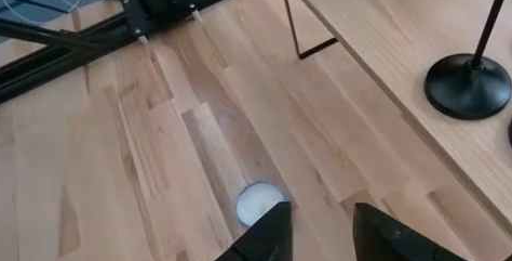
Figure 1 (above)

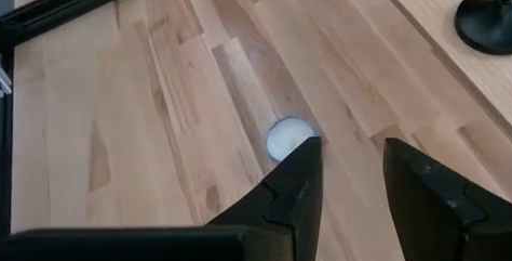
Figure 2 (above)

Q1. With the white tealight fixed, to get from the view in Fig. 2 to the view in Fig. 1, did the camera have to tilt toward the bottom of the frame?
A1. no

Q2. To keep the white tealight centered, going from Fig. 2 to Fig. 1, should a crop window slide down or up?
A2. down

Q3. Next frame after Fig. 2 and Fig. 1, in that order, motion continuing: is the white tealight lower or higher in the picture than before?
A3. lower

